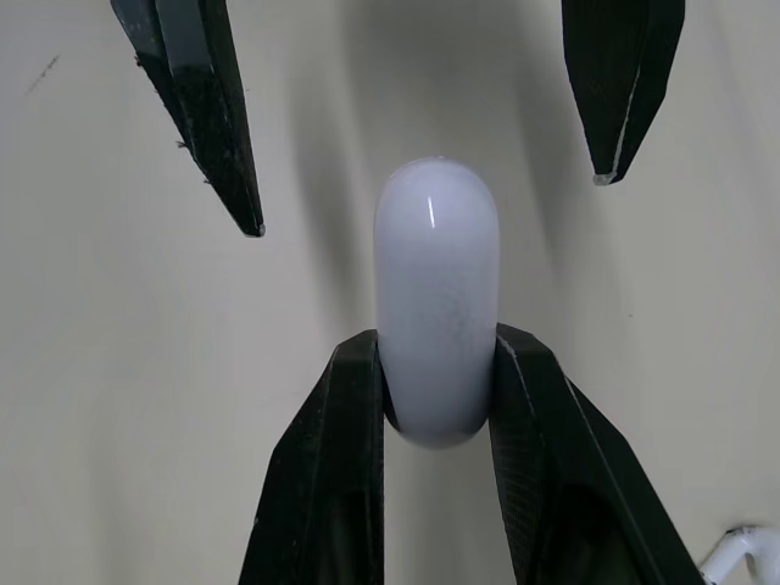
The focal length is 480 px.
[INFO] the white earbud seen at (436,218) real width: 20 millimeters
[INFO] the white earbud seen at (436,218) size along longest axis: 48 millimeters
